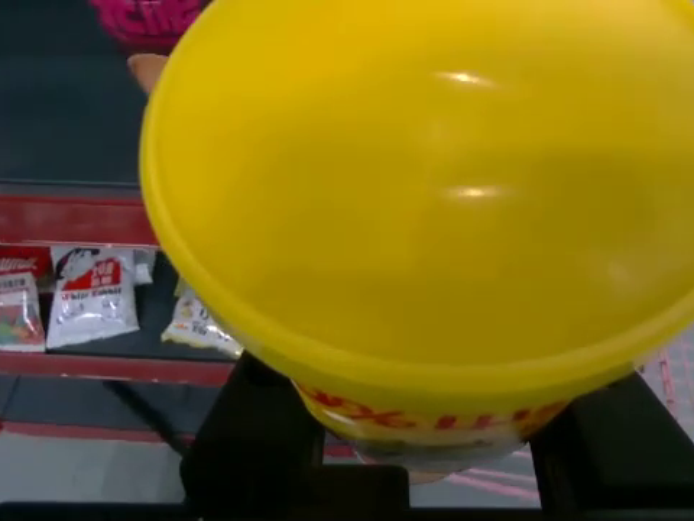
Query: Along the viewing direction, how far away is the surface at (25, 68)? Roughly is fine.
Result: In camera coordinates, the surface at (25, 68) has a depth of 40 centimeters.
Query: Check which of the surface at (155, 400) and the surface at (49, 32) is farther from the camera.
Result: Between the surface at (155, 400) and the surface at (49, 32), the more distant from the lens is the surface at (155, 400).
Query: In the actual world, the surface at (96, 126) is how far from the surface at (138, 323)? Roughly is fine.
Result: The Euclidean distance from the surface at (96, 126) to the surface at (138, 323) measures 45 centimeters.
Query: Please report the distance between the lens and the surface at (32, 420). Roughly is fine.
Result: Along the camera's viewing axis, the surface at (32, 420) is 111 centimeters out.
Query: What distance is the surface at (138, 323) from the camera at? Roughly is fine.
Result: The surface at (138, 323) is at a depth of 74 centimeters.
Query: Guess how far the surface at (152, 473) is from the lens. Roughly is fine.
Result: The distance from the camera to the surface at (152, 473) is 111 centimeters.
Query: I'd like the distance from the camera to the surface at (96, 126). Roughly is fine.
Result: In camera coordinates, the surface at (96, 126) has a depth of 36 centimeters.
